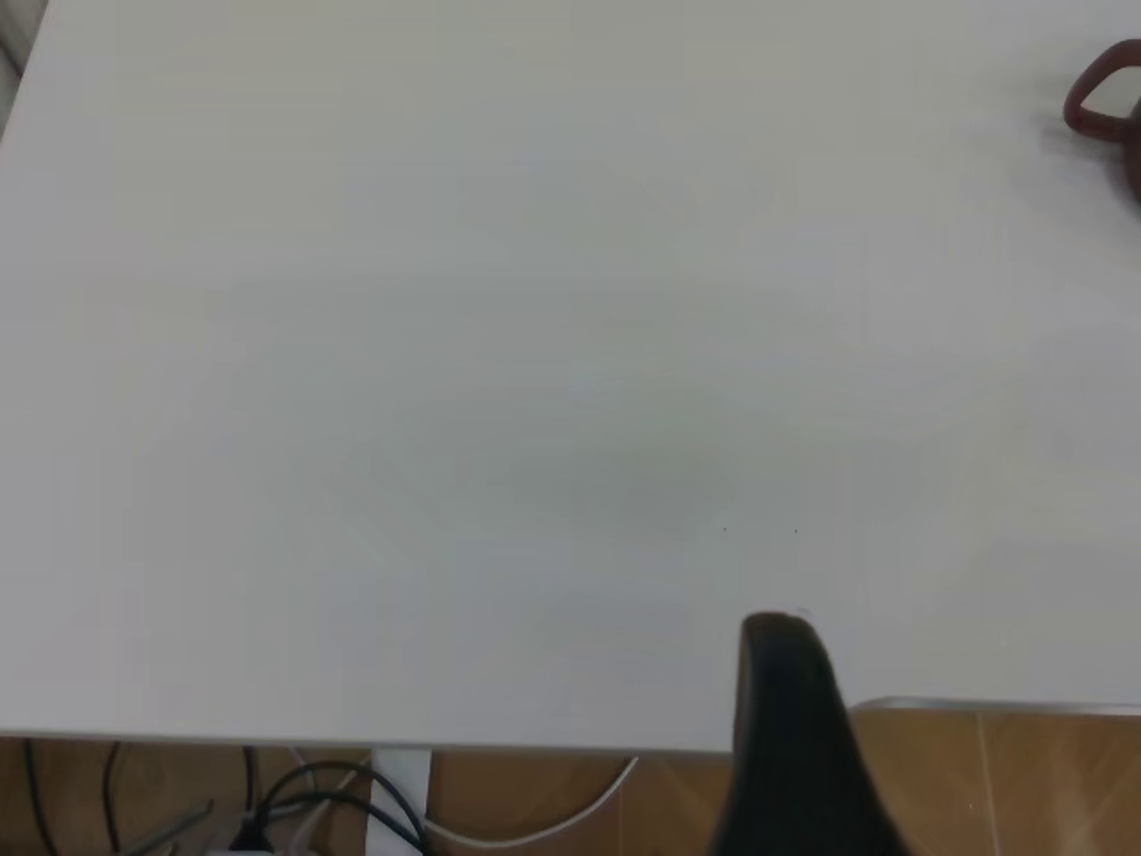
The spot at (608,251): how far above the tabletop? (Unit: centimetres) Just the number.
0.0
